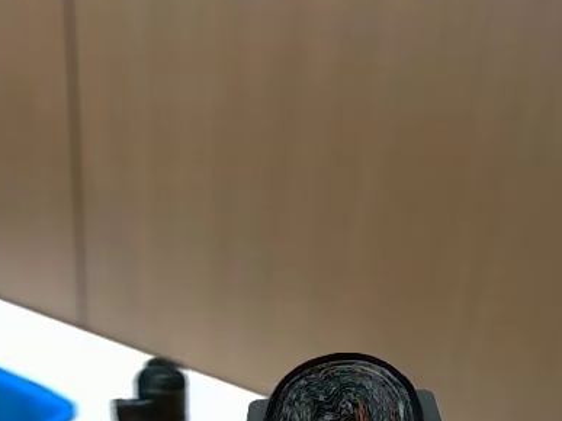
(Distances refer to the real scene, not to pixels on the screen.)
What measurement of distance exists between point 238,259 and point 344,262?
121 millimetres

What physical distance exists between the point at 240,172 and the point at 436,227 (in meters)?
0.20

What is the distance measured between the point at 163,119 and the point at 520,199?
1.195ft

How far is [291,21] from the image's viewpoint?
0.52 m

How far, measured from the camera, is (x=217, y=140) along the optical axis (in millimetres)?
589

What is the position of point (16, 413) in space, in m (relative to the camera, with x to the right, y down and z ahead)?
(-0.236, 0.182, 0.523)

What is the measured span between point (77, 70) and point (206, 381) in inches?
14.73

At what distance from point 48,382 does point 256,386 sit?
0.23 metres

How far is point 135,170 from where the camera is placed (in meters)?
0.65

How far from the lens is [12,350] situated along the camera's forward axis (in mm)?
695

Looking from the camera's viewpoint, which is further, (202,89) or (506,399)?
(202,89)

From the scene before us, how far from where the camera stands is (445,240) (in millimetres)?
503

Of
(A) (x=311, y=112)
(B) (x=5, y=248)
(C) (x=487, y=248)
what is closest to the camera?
(C) (x=487, y=248)

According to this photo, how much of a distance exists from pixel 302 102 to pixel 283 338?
0.25 meters

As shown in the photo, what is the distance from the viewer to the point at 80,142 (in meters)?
0.67

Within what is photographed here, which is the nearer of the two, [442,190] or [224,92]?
[442,190]

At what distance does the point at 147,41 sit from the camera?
596mm

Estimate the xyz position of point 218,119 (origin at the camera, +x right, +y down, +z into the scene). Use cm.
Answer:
(-6.1, -9.0, 58.2)

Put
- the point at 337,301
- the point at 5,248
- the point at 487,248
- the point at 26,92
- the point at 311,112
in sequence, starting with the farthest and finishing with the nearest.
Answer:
the point at 5,248 → the point at 26,92 → the point at 337,301 → the point at 311,112 → the point at 487,248

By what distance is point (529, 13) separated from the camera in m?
0.43

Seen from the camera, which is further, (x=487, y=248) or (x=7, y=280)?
(x=7, y=280)

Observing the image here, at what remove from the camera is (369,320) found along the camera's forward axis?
559 mm

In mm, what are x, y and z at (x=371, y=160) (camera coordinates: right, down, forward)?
(82, -45, 518)
